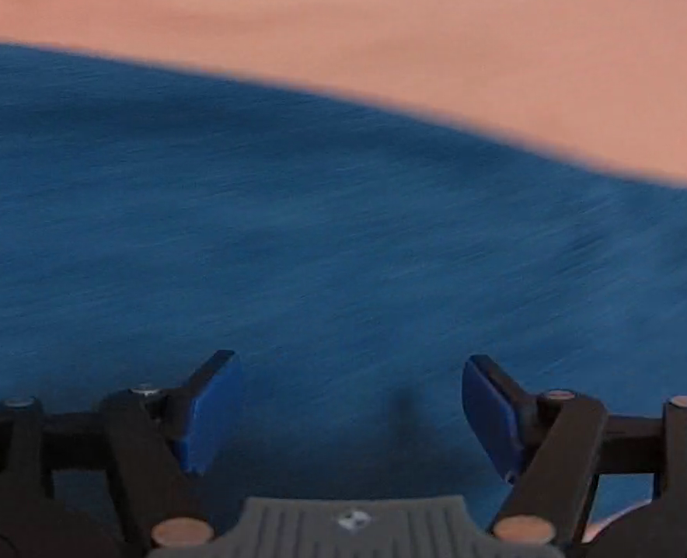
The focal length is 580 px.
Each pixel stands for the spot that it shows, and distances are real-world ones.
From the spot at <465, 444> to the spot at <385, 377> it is 3.9 centimeters.
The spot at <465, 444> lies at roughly 20.2 centimeters from the camera.
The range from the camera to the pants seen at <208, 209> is 21.5 centimeters.
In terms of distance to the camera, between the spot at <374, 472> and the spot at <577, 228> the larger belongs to the spot at <577, 228>.
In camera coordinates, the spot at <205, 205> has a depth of 21.6 centimeters.
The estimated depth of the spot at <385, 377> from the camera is 20.7 centimeters.
